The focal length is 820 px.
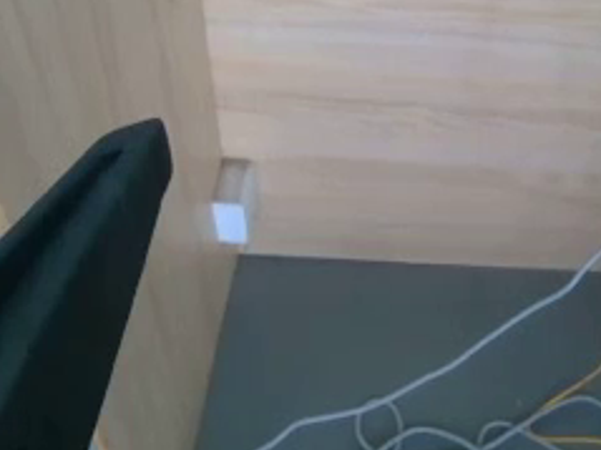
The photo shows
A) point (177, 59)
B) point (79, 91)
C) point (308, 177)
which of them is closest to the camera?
point (79, 91)

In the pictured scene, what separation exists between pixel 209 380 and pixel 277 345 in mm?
93

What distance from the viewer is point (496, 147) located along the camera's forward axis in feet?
3.260

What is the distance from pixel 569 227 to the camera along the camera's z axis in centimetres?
108.7

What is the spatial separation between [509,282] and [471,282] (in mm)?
52

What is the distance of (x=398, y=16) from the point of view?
2.857 ft

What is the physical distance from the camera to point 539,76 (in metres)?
0.907

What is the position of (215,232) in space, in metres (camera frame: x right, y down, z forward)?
(-0.097, 0.010, 1.036)

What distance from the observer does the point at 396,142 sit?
1004 mm

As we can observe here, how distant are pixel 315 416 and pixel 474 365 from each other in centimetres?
20.9

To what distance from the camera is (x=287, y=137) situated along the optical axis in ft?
3.331

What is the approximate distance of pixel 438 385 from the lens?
1.062m

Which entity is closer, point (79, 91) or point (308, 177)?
point (79, 91)

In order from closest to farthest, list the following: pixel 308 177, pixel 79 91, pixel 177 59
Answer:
pixel 79 91
pixel 177 59
pixel 308 177

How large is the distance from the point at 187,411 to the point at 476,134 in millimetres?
456

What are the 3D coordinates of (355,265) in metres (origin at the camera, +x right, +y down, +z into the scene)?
(0.079, 0.057, 1.168)

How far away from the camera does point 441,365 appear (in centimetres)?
107.5

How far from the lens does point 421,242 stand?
1139 millimetres

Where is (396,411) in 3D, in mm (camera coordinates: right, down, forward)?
(121, 231, 1047)

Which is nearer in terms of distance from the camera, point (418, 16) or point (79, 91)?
point (79, 91)

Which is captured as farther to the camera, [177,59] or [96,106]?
[177,59]

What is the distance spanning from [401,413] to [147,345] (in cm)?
37.5

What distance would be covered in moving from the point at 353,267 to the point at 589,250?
0.325m
